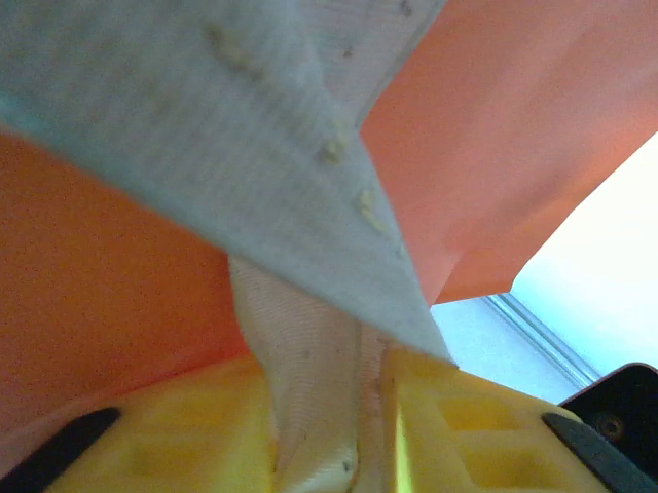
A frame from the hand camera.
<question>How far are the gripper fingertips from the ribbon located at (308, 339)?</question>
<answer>18mm.</answer>
